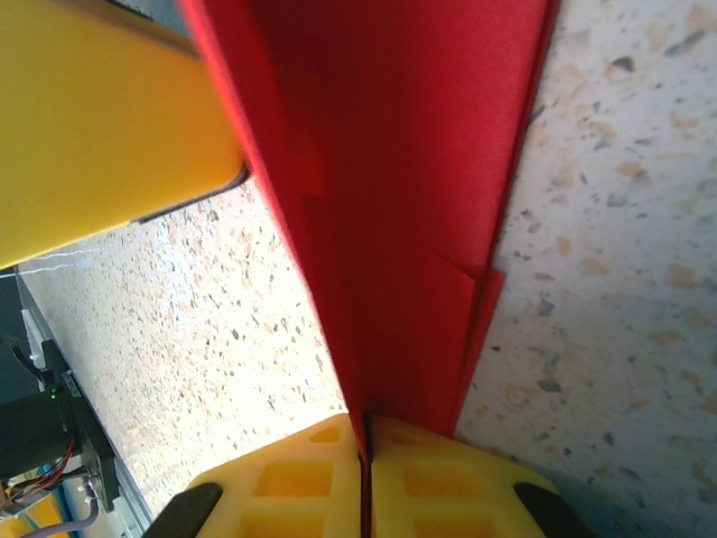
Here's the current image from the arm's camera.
* **left-right and up-down from the gripper's centerline to the paper located at (392,168):** right: 0.2 inches, up: 2.2 inches
* **depth to the paper located at (392,168):** 2.9 inches
